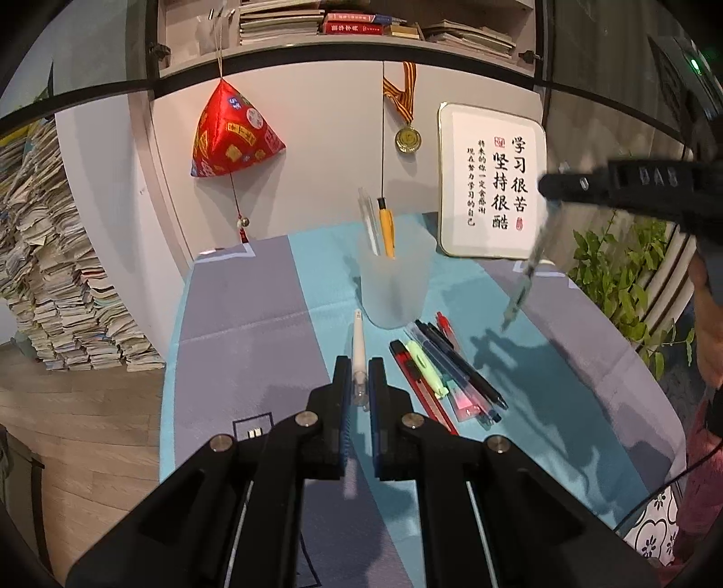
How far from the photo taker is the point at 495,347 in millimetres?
278

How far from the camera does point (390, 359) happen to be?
0.894 ft

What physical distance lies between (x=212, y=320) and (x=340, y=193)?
46.0 cm

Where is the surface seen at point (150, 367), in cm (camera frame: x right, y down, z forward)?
(-82.0, 27.7, 81.1)

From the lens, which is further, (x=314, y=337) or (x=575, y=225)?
(x=575, y=225)

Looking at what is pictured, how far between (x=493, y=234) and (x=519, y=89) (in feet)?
1.90

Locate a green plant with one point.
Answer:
(628,281)

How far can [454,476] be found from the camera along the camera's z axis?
53 mm

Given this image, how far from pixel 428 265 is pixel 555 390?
19.4 centimetres

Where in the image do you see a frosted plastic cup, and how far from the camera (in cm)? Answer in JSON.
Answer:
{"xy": [394, 276], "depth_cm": 25.3}

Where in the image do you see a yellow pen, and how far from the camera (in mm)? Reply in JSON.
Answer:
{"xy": [387, 229], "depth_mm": 278}

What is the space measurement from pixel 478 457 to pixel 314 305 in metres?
0.28

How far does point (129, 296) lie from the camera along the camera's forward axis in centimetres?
55.9

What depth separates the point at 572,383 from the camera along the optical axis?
0.759 ft

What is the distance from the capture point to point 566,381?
9.24 inches

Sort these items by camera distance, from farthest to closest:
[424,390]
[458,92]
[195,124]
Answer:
[458,92]
[195,124]
[424,390]

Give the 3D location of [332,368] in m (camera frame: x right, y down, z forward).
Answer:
(-0.029, 0.072, 0.263)

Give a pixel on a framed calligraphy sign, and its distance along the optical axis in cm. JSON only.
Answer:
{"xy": [493, 181], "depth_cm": 36.3}

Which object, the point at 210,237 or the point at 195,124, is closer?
the point at 195,124

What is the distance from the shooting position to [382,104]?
0.52m

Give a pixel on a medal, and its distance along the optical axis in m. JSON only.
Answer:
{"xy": [408, 138], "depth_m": 0.578}

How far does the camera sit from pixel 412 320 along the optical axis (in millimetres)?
305

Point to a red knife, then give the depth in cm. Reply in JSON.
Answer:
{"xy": [420, 385], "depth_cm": 24.3}
